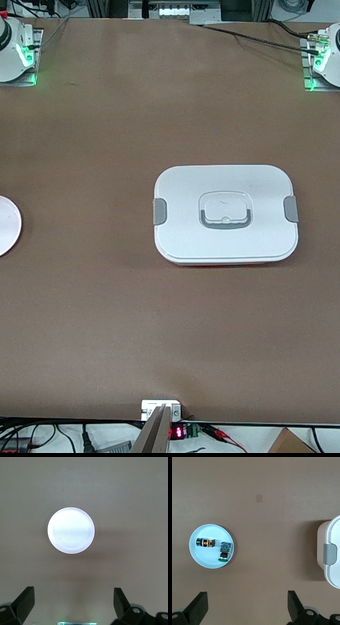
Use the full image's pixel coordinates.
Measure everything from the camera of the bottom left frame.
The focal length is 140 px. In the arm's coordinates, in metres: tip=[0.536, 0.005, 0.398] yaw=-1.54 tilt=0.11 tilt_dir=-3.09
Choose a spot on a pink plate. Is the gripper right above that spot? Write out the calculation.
Pink plate: pixel (70, 530)
Spot straight below the gripper: (80, 535)
Gap right in the image ≈ -0.037 m
Gap up in the image ≈ 0.017 m
Image right, in the arm's axes = (cos(yaw), sin(yaw)) = (cos(-1.54), sin(-1.54)) = (0.031, -1.000)
Image up, in the arm's axes = (-sin(yaw), cos(yaw)) = (1.000, 0.031)
Move = gap right * image right + gap up * image up = -0.037 * (0.031, -1.000) + 0.017 * (1.000, 0.031) = (0.016, 0.038) m
New position = tip + move = (0.536, 0.005) + (0.016, 0.038) = (0.552, 0.043) m
Distance to move = sqrt(0.016^2 + 0.038^2) = 0.041 m
Lined up (within 0.02 m)? 0.041 >= 0.02, so no
